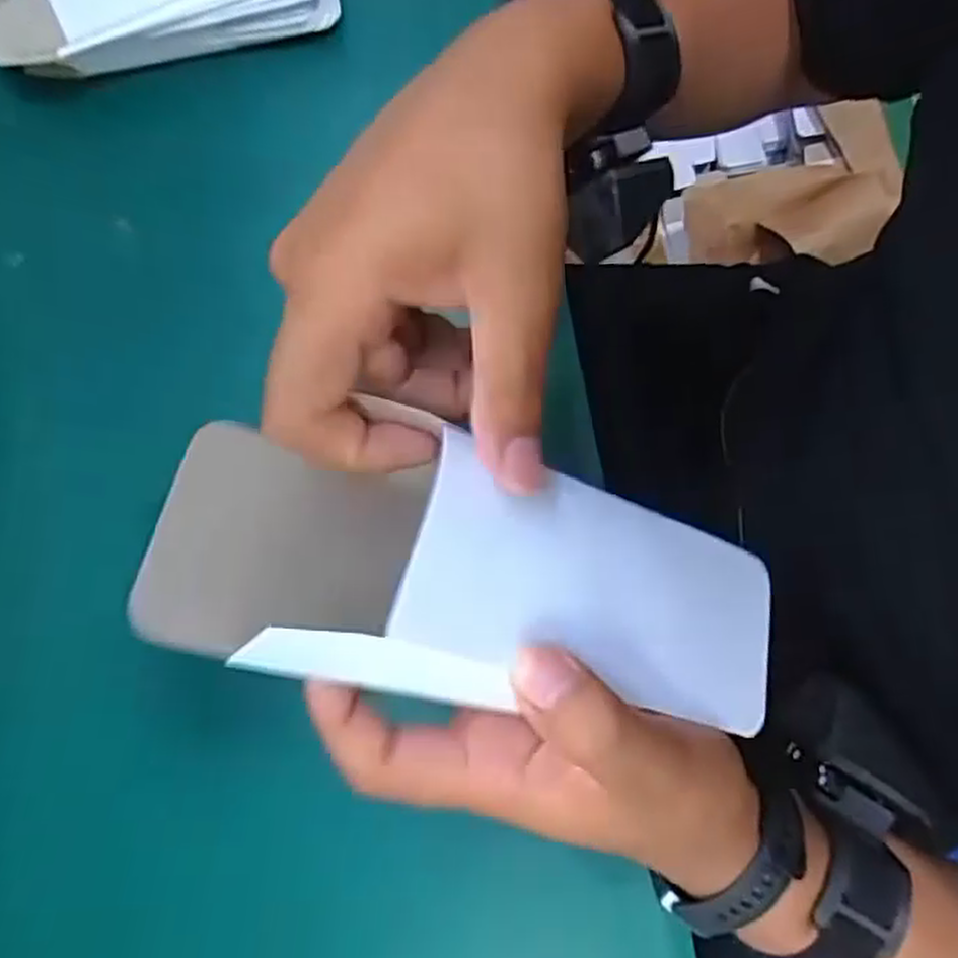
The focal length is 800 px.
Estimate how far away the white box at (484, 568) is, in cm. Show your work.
Endpoints: (159, 513), (768, 619)
Real span ≈ 18.8 cm
Apparent span = sqrt((768 - 159)^2 + (619 - 513)^2) = 618 px
Distance = focal length * real span / apparent span = 800 * 18.8 / 618 = 24.3 cm
